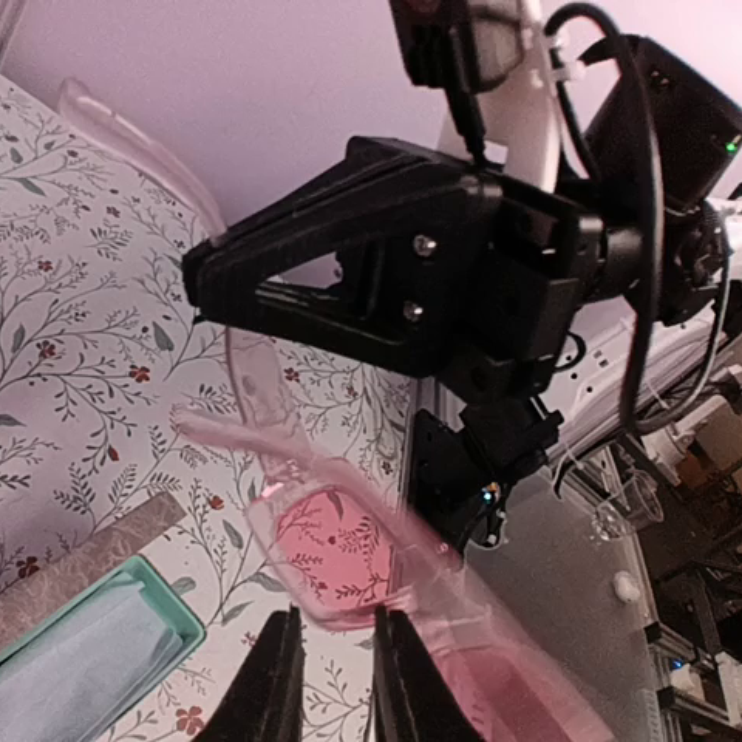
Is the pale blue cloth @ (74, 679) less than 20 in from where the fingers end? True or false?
True.
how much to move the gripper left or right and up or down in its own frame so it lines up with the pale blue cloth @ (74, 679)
Left: 5.3 in / down: 6.0 in.
